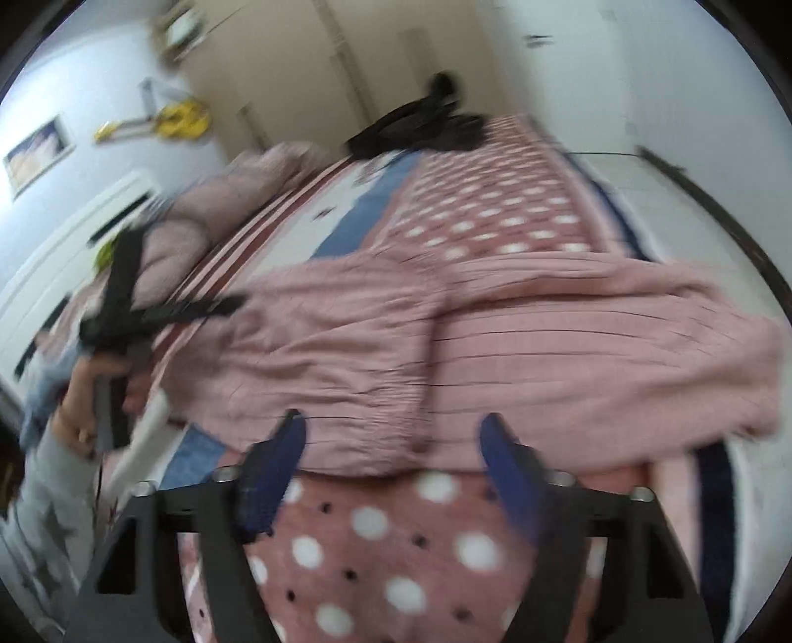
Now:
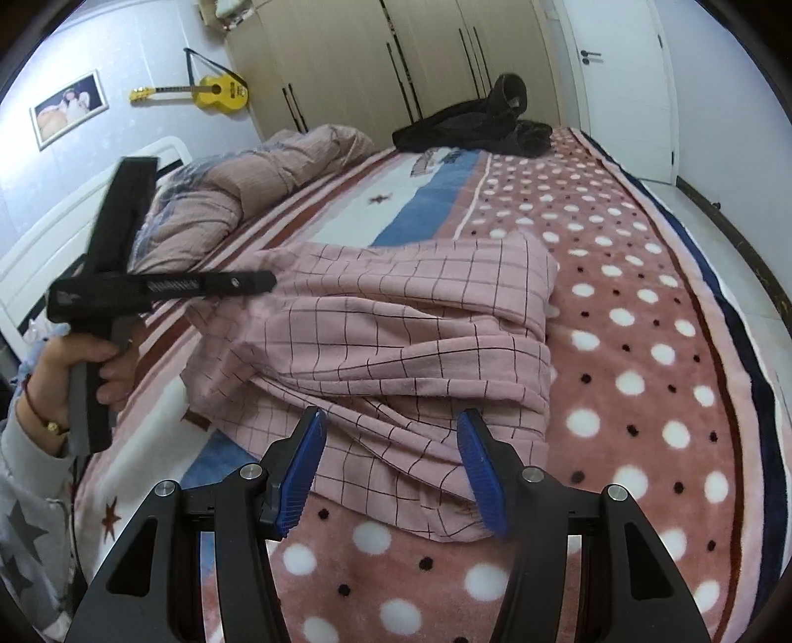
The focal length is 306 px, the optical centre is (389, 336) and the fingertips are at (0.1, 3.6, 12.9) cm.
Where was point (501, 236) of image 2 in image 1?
[418, 233]
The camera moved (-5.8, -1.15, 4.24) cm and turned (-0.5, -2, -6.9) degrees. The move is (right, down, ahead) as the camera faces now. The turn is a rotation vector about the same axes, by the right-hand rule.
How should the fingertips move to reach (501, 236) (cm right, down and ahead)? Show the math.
In image 1: (418, 233)
Lens distortion: too large to triangulate
Depth ≈ 29.8 cm
Right of the camera ≈ 11.9 cm
Down from the camera ≈ -10.7 cm
From the fingertips = (right, down, depth) - fingertips = (11.9, -10.7, 29.8) - (0.1, 3.6, 12.9) = (11.8, -14.3, 16.9) cm
Is that point where the fingertips would close? no
